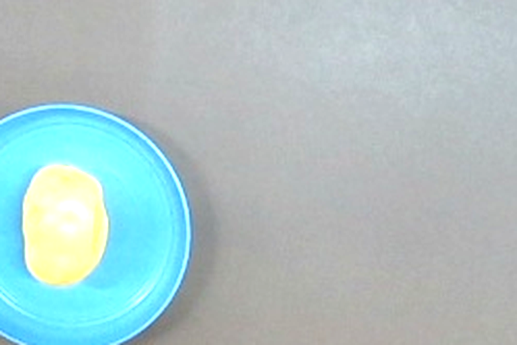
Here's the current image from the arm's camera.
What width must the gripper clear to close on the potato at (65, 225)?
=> 63mm
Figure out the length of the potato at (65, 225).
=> 91mm
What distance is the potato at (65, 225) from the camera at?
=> 593mm
